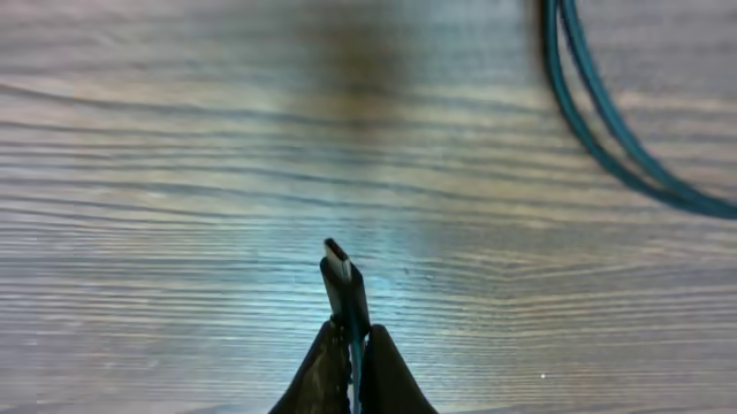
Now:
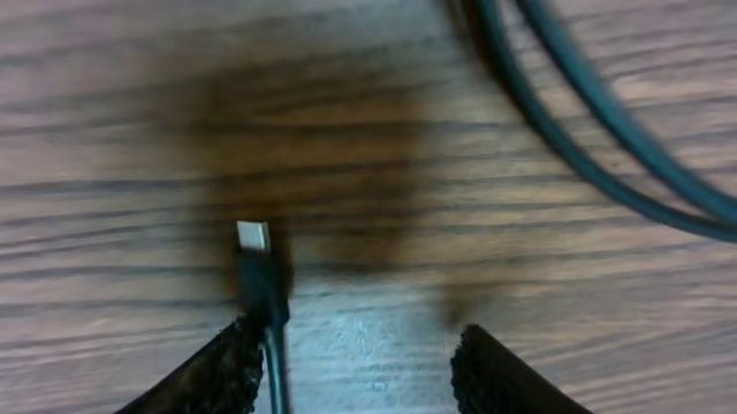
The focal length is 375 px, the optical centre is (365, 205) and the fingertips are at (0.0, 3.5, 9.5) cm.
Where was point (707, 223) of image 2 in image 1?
[666, 195]
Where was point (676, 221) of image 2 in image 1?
[646, 191]
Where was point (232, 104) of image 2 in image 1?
[375, 71]
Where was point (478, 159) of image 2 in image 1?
[525, 132]
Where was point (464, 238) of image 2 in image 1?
[507, 184]
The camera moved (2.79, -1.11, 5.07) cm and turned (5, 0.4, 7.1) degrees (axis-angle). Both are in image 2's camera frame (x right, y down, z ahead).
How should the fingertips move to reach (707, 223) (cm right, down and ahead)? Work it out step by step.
Same point in image 1: (666, 195)
Lens distortion: small
Corrected for the turn = (666, 195) rotated by (-5, -0.4, -7.1) degrees = (659, 191)
Disparity in x = 659 - 707 = -48 px
Pixels from centre = 659 - 365 = 294 px
Depth = (focal length * move right - pixels from centre * move ahead) / disparity = (375 * 2.79 - 294 * 5.07) / (-48) = (1046.25 - 1490.58) / (-48) = -444.33 / (-48) = 9.3 cm
Right of the camera = (x - centre x) * depth / focal length = (707 - 365) * 9.3 / 375 = 8.5 cm
Down from the camera = (y - centre y) * depth / focal length = (223 - 205) * 9.3 / 375 = 0.4 cm
From the fingertips = (right, down, depth) - fingertips = (8.5, 0.4, 9.3) - (0.0, 3.5, 9.5) = (8.5, -3.1, -0.2) cm
Between the fingers? no
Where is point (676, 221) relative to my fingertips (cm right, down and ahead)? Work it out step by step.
Same point in image 1: (646, 191)
Lens distortion: small
Corrected for the turn = (646, 191) rotated by (-5, -0.4, -7.1) degrees = (639, 189)
Disparity in x = 639 - 676 = -37 px
Pixels from centre = 639 - 365 = 274 px
Depth = (focal length * move right - pixels from centre * move ahead) / disparity = (375 * 2.79 - 274 * 5.07) / (-37) = (1046.25 - 1389.18) / (-37) = -342.93 / (-37) = 9.3 cm
Right of the camera = (x - centre x) * depth / focal length = (676 - 365) * 9.3 / 375 = 7.7 cm
Down from the camera = (y - centre y) * depth / focal length = (221 - 205) * 9.3 / 375 = 0.4 cm
From the fingertips = (right, down, depth) - fingertips = (7.7, 0.4, 9.3) - (0.0, 3.5, 9.5) = (7.7, -3.1, -0.2) cm
Between the fingers? no
